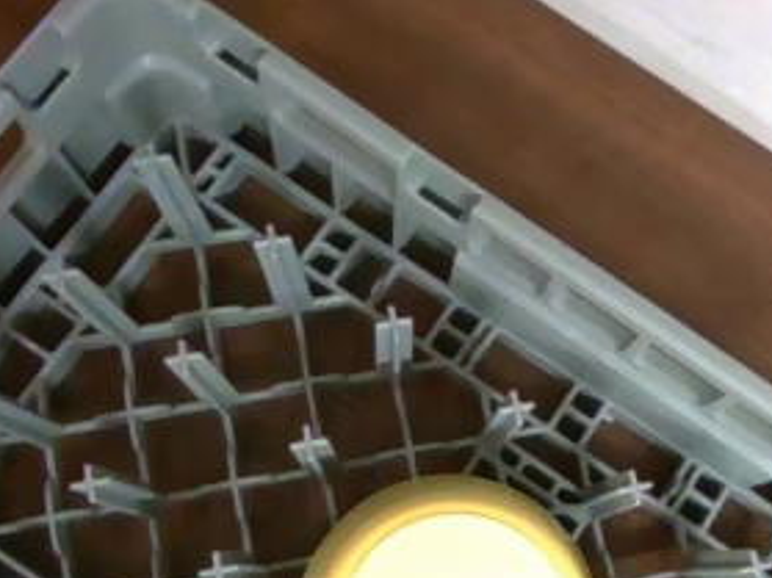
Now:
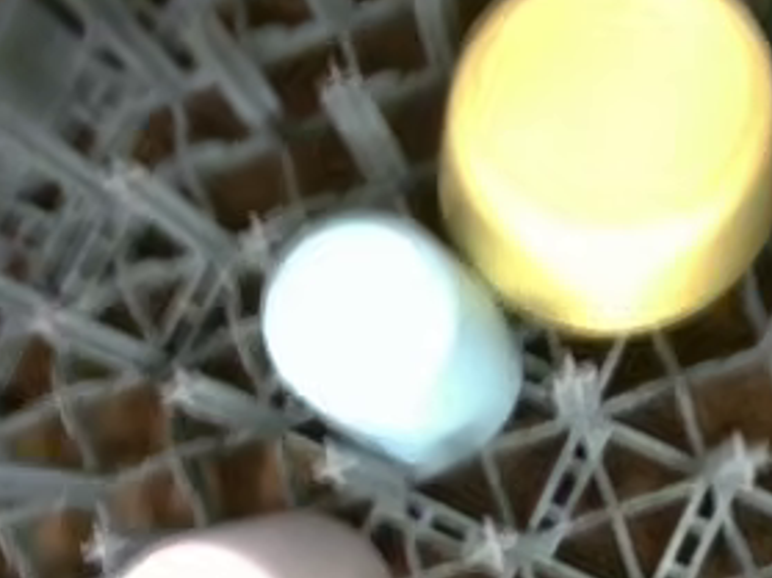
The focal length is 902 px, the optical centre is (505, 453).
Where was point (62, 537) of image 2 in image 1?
out of view
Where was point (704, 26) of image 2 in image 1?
out of view
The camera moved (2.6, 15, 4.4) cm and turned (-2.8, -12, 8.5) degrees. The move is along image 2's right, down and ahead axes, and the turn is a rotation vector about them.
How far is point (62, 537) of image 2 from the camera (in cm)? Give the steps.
Same point in image 1: out of view, so can't triangulate
Depth by eye ≈ 36.5 cm
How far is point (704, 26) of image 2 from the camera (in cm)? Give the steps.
Same point in image 1: out of view, so can't triangulate
Depth by eye ≈ 26.5 cm
